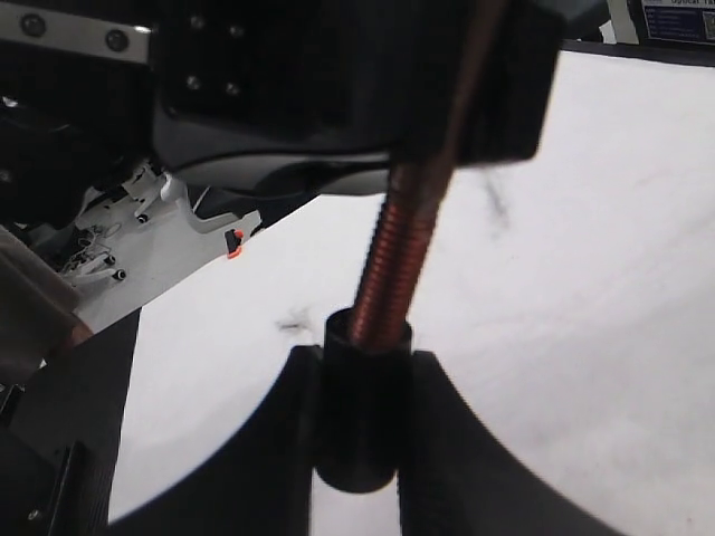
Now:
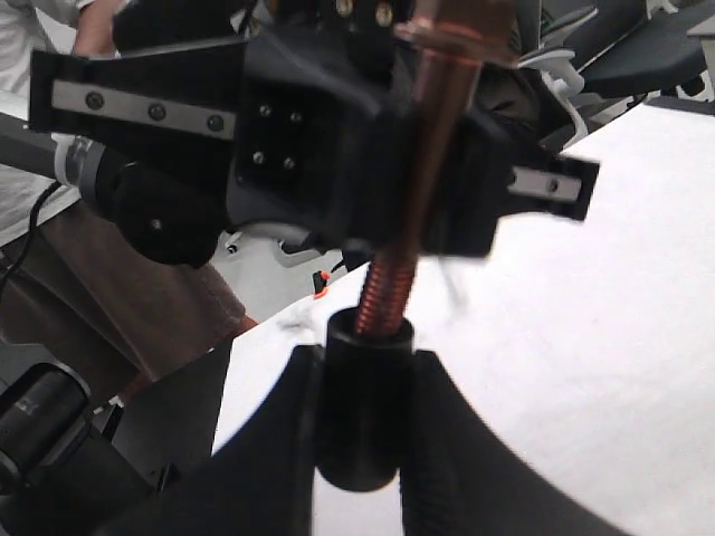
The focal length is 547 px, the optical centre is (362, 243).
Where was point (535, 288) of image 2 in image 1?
[453, 231]
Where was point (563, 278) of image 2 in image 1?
[479, 219]
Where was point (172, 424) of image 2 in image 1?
[77, 402]
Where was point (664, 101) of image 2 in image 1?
[571, 44]
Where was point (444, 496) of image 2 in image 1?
on the gripper
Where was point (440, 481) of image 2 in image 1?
on the gripper
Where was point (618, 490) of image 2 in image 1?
[540, 418]
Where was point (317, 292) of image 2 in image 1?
[231, 251]
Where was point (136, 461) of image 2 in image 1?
[39, 445]
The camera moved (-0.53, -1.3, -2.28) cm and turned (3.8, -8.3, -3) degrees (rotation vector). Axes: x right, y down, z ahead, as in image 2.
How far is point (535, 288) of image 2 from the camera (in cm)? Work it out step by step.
Match in image 1: (453, 231)
Lens distortion: small
Without the rotation = (453, 231) rotated by (-3.8, 8.3, 3) degrees = (537, 275)
Shift in y = 275 − 288 = -13 px
Pixels from centre = 275 − 243 = 32 px
Depth = (focal length × move down − pixels from centre × move ahead) ÷ shift = (547 × (-1.3) − 32 × (-2.28)) ÷ (-13) = (-711.1 − (-72.96)) ÷ (-13) = -638.14 ÷ (-13) = 49.1 cm
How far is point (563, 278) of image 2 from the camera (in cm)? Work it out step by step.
Match in image 1: (479, 219)
Lens distortion: small
Without the rotation = (479, 219) rotated by (-3.8, 8.3, 3) degrees = (565, 264)
Shift in y = 264 − 278 = -14 px
Pixels from centre = 264 − 243 = 21 px
Depth = (focal length × move down − pixels from centre × move ahead) ÷ shift = (547 × (-1.3) − 21 × (-2.28)) ÷ (-14) = (-711.1 − (-47.88)) ÷ (-14) = -663.22 ÷ (-14) = 47.4 cm
